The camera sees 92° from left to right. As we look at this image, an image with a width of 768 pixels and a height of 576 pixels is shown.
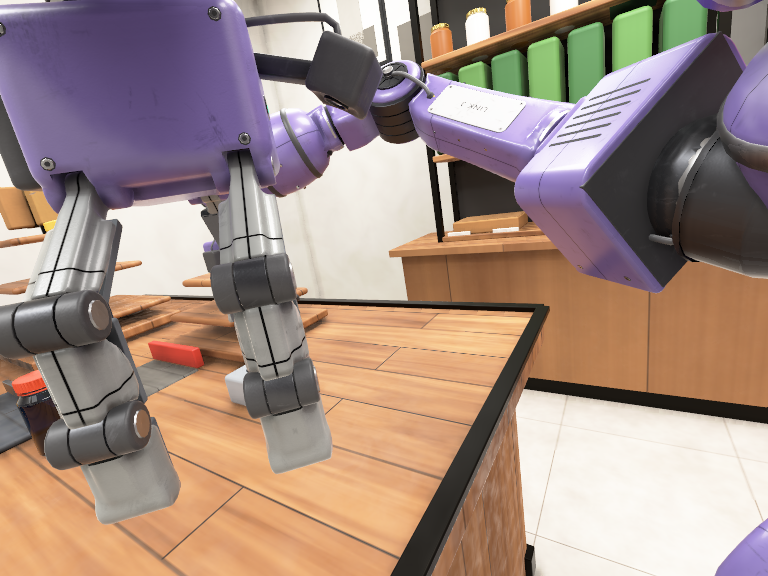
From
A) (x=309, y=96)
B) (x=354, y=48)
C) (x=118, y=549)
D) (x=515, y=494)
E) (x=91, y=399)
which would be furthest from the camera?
(x=309, y=96)

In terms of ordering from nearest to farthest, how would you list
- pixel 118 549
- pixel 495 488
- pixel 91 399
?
pixel 91 399 < pixel 118 549 < pixel 495 488

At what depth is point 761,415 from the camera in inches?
58.86

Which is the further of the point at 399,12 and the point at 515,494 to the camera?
the point at 399,12

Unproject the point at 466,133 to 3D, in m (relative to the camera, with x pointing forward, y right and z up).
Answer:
(0.471, 0.105, 0.197)

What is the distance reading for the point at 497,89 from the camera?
1717 millimetres

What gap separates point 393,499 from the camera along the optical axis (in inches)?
17.15

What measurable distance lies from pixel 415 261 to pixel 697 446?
1462 mm

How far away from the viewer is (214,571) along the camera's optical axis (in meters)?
0.384

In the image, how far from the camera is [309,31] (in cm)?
298.9

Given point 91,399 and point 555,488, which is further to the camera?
point 555,488

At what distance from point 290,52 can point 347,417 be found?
11.293 feet

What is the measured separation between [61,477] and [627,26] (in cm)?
212.1

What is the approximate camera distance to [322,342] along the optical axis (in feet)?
3.133

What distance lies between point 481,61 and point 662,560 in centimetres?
213.2

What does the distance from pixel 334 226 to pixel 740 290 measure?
9.198 ft

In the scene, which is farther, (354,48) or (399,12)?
(399,12)

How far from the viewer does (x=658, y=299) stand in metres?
1.559

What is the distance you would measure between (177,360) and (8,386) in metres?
0.394

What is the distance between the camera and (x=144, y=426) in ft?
0.374

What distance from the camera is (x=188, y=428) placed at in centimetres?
65.9

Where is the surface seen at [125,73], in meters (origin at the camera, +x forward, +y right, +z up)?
(0.120, -0.084, 0.070)

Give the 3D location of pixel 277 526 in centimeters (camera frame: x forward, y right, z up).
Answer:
(42.5, -12.3, -27.5)
